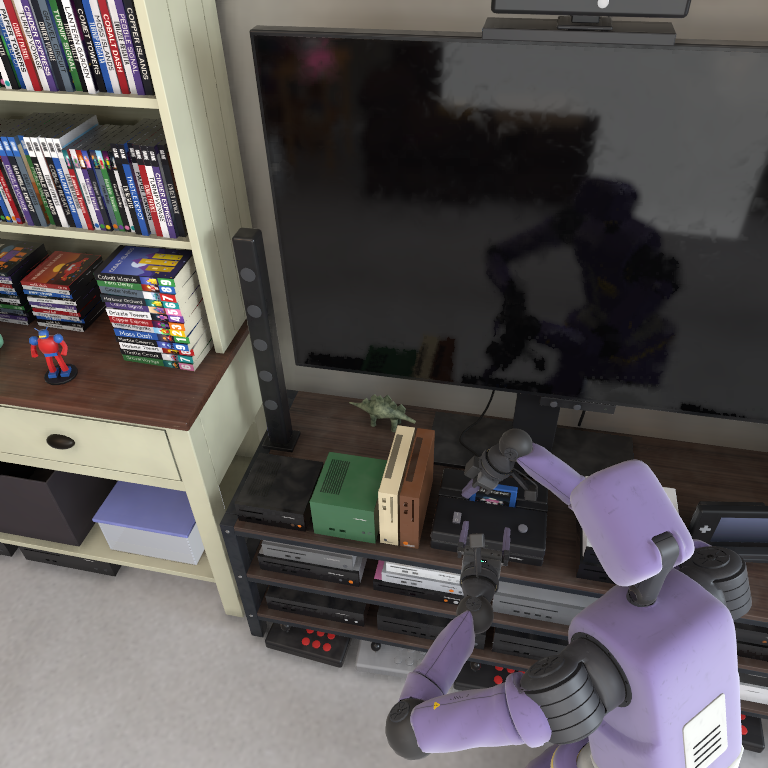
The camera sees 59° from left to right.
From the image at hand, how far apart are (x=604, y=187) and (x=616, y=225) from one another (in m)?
0.076

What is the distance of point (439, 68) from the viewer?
3.549ft

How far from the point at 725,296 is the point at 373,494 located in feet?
2.587

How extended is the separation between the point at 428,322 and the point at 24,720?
141.9 cm

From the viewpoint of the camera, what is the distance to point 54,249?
1.763m

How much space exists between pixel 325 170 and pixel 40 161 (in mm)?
579

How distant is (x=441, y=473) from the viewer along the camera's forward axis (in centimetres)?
163.0

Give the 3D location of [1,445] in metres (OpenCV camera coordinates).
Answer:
(-0.904, 0.145, 1.589)

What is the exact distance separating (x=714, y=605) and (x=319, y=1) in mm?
1226

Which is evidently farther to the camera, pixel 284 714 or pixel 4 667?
pixel 4 667

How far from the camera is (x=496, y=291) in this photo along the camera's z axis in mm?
1325

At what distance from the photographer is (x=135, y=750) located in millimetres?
1626

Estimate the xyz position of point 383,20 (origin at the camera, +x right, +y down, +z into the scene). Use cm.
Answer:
(-0.1, -68.5, 126.6)

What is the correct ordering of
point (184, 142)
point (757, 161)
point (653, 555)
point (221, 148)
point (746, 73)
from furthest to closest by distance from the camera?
point (221, 148) → point (184, 142) → point (757, 161) → point (746, 73) → point (653, 555)

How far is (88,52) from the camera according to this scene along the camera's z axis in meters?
1.167

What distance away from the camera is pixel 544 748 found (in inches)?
63.39

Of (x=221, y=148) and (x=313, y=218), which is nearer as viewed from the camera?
(x=313, y=218)

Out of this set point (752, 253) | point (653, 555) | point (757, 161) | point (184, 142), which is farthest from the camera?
point (184, 142)

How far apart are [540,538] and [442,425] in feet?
1.420

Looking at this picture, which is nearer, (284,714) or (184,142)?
(184,142)

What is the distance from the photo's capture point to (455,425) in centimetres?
173.7

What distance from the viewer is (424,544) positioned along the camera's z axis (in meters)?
1.474

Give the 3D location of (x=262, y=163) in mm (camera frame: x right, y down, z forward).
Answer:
(-273, -495, 1509)
